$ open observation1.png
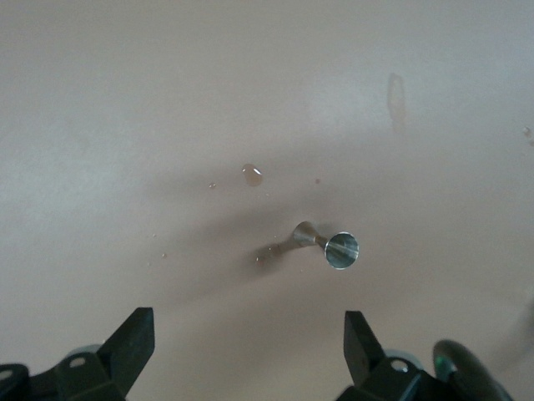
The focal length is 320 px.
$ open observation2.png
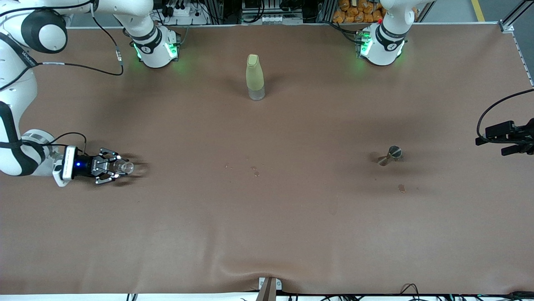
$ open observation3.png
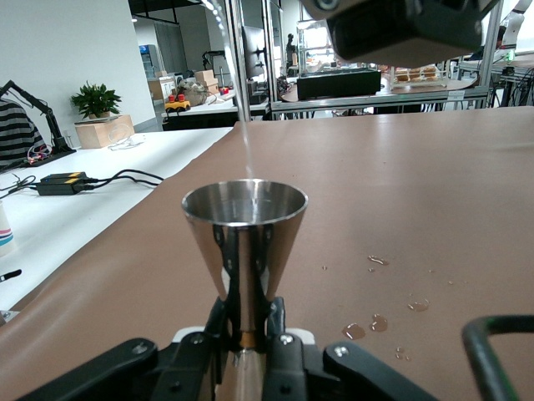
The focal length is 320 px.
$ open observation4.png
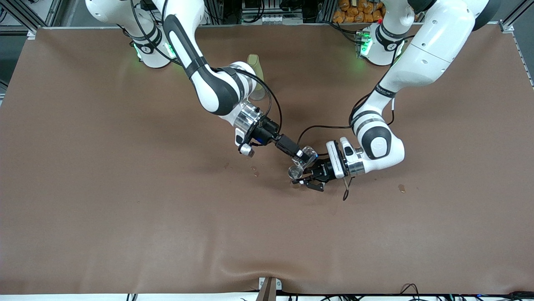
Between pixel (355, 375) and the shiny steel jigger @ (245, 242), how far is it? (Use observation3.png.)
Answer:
~2.1 in
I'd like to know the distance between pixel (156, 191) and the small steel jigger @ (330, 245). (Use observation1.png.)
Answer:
~9.8 in
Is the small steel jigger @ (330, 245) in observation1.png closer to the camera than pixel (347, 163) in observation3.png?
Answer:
Yes
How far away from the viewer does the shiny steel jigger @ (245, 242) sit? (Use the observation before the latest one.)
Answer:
~4.1 in
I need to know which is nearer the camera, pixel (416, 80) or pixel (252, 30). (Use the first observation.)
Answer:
Pixel (252, 30)
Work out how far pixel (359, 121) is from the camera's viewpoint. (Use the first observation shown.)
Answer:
~20.9 in
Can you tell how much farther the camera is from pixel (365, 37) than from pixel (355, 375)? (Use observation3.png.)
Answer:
~2.5 in
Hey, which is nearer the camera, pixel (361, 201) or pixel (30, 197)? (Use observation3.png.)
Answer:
Pixel (361, 201)
